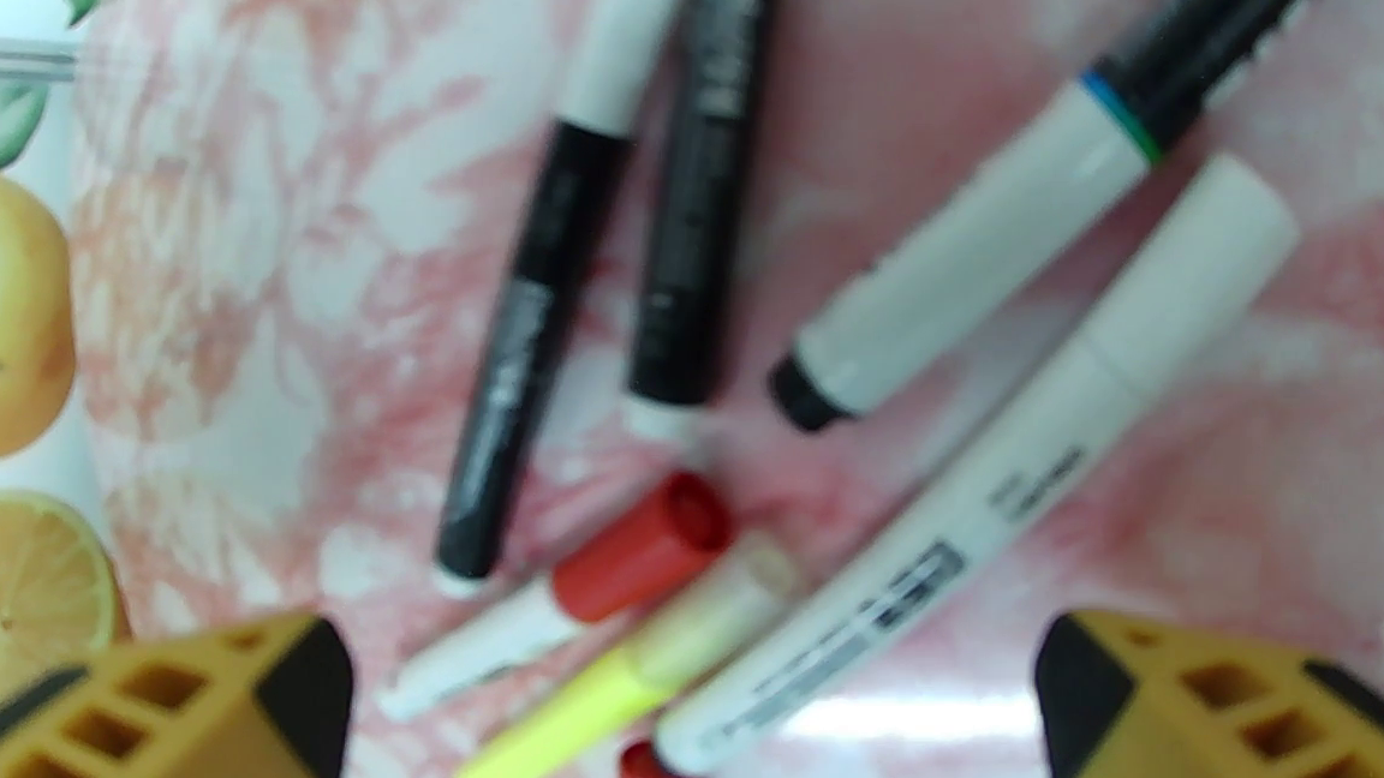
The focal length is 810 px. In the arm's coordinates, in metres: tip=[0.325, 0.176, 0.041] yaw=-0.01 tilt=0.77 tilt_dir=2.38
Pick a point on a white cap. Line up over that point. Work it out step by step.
White cap: at (1230, 229)
Where the gripper would land: (825, 608)
Gap right in the picture ≈ 0.057 m
Gap up in the picture ≈ 0.055 m
Picture right, in the arm's axes = (cos(yaw), sin(yaw)) = (cos(-0.01), sin(-0.01)) = (1.000, -0.010)
Picture up, in the arm's axes = (-sin(yaw), cos(yaw)) = (0.010, 1.000)
Move = gap right × picture right + gap up × picture up = 0.057 × (1.000, -0.010) + 0.055 × (0.010, 1.000) = (0.058, 0.054) m
New position = tip + move = (0.325, 0.176) + (0.058, 0.054) = (0.383, 0.230) m
Length of the move = √(0.058² + 0.054²) = 0.079 m
Lined up already (within 0.02 m)? 0.079 ≥ 0.02, so no
